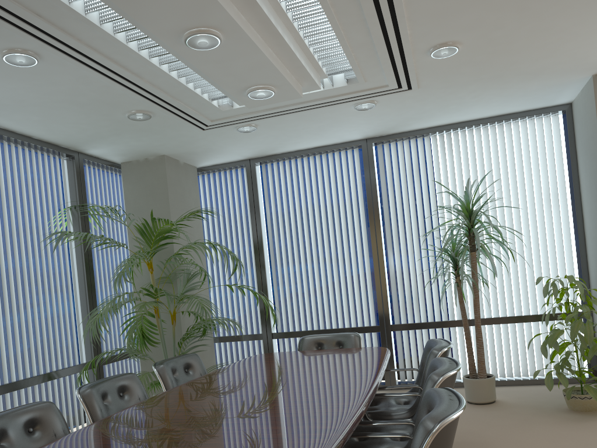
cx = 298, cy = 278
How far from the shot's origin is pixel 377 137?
6157 millimetres

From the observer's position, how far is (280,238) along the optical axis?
6698 mm

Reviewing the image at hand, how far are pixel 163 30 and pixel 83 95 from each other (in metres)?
1.57

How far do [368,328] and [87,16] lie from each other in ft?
14.6

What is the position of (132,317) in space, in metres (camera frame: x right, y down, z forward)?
(-1.77, 0.41, 5.48)

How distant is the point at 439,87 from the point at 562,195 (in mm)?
2109

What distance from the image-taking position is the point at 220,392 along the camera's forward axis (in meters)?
3.31

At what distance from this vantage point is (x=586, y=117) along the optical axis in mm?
5058

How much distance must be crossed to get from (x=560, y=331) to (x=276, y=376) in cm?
260

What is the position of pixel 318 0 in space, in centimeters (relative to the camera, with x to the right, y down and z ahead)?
(12, -166, 307)

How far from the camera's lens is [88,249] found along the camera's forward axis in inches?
219

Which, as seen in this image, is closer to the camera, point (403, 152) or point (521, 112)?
point (521, 112)

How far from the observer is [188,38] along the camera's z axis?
288 cm

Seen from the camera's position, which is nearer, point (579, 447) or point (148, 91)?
point (579, 447)

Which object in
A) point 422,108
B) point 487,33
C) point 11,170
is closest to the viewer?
point 487,33

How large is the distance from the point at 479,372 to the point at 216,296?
3.50 metres

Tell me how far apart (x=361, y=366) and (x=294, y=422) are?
139 centimetres

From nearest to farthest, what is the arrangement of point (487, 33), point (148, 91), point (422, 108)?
1. point (487, 33)
2. point (148, 91)
3. point (422, 108)

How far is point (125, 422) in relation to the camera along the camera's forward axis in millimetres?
2786

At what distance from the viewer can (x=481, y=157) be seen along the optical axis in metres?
5.93

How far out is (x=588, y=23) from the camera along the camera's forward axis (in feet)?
12.0

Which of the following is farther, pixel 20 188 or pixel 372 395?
pixel 20 188

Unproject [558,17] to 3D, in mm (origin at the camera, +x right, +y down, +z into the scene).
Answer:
(1784, -1792, 3532)
